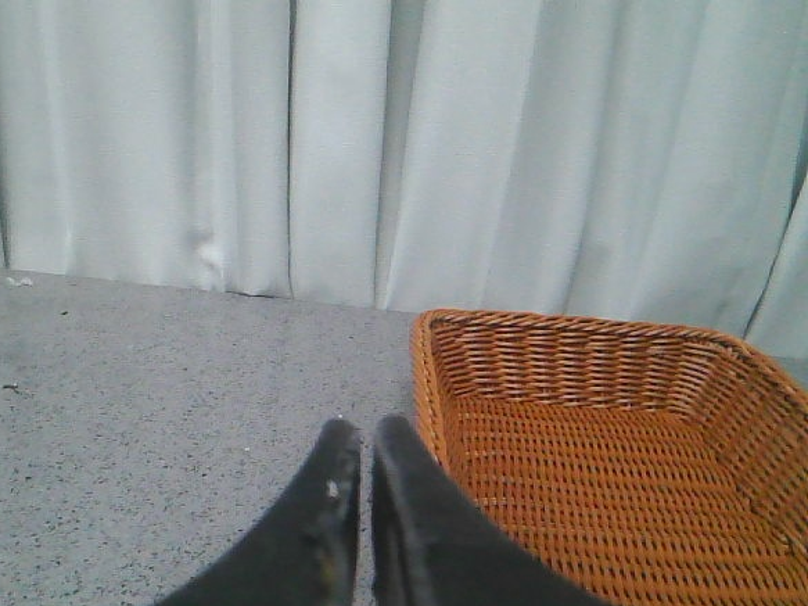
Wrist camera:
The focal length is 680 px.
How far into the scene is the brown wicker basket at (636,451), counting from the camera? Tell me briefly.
Roughly 442 millimetres.
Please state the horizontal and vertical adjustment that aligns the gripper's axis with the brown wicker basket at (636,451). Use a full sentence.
Move the gripper 179 millimetres to the right and 171 millimetres down.
